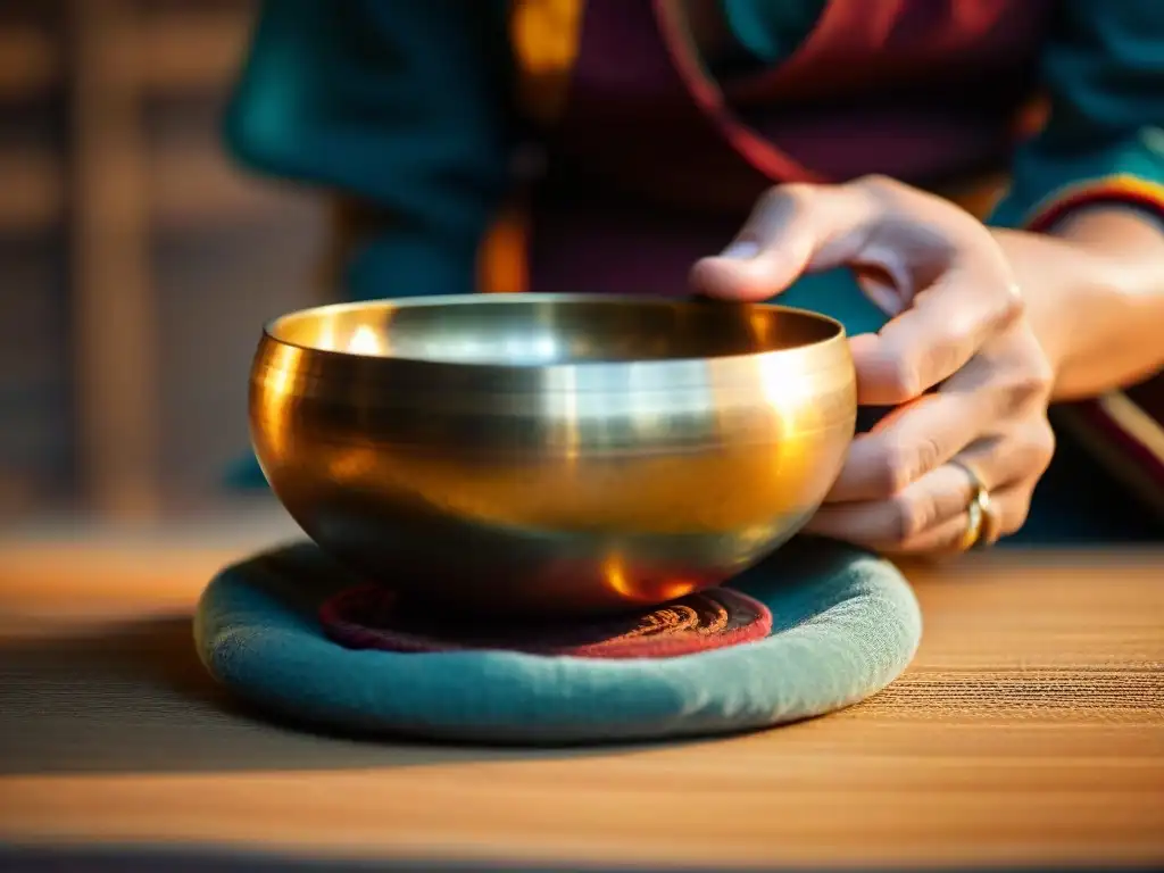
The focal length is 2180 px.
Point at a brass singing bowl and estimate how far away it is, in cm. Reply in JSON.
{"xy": [553, 443], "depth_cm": 49.3}
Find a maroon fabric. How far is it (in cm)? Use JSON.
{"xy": [542, 637], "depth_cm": 53.1}
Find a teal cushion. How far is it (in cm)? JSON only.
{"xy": [563, 696], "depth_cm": 48.8}
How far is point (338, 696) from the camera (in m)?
0.50
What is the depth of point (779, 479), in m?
0.52
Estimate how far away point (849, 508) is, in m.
0.61
